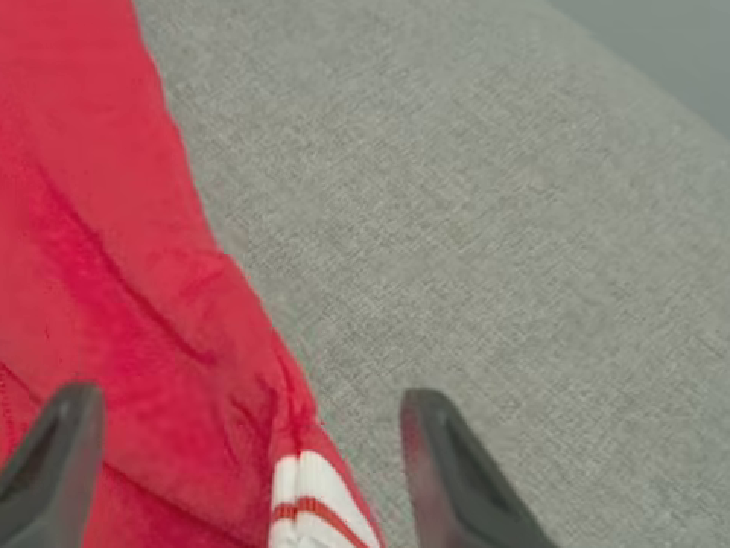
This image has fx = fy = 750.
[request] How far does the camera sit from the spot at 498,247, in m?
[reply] 0.261 m, roughly.
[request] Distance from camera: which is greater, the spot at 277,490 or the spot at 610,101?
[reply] It's the spot at 610,101.
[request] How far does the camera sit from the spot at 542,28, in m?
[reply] Roughly 0.343 m.
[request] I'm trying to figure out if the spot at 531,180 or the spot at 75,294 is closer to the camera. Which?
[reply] The spot at 75,294.
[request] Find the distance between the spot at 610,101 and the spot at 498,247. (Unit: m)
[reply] Looks like 0.103 m.
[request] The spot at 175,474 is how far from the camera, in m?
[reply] Roughly 0.180 m from the viewpoint.
